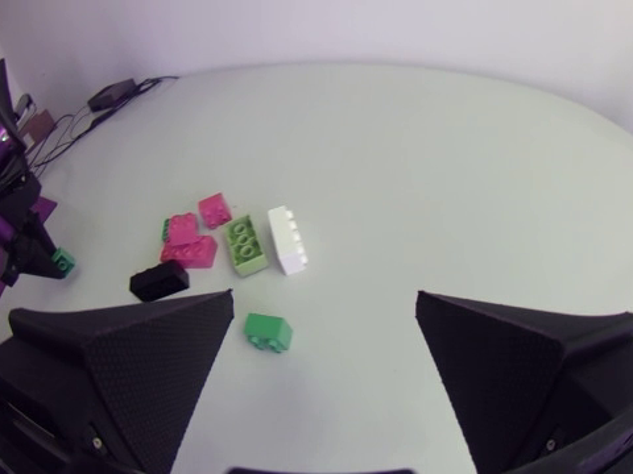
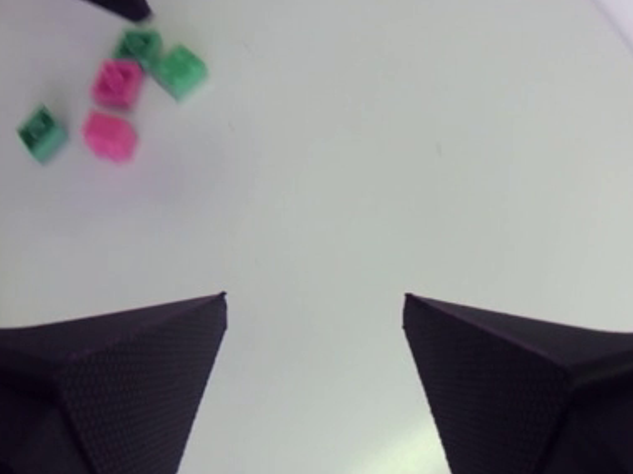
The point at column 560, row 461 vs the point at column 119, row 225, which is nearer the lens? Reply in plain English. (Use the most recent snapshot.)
The point at column 560, row 461 is closer to the camera.
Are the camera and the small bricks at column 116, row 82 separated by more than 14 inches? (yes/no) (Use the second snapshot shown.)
no
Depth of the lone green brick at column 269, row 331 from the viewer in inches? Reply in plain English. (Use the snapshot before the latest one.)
That's 8.8 inches.
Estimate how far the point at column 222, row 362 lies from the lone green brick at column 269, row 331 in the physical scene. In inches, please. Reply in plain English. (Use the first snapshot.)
About 2.6 inches, straight-line.
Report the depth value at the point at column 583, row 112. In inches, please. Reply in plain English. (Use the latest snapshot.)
The depth is 12.6 inches.
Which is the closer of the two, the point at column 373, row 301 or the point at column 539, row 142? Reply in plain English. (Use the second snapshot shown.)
That's the point at column 373, row 301.
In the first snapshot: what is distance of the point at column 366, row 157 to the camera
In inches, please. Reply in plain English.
14.9 inches or so.
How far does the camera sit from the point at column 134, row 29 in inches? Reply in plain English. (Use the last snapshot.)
Depth: 9.6 inches.
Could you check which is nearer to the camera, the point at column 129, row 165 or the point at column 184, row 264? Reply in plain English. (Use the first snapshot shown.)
The point at column 184, row 264 is nearer the lens.
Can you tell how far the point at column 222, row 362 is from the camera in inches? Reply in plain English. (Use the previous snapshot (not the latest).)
Estimated at 9.6 inches.
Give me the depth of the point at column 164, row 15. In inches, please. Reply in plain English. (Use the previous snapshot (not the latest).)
Depth: 24.4 inches.
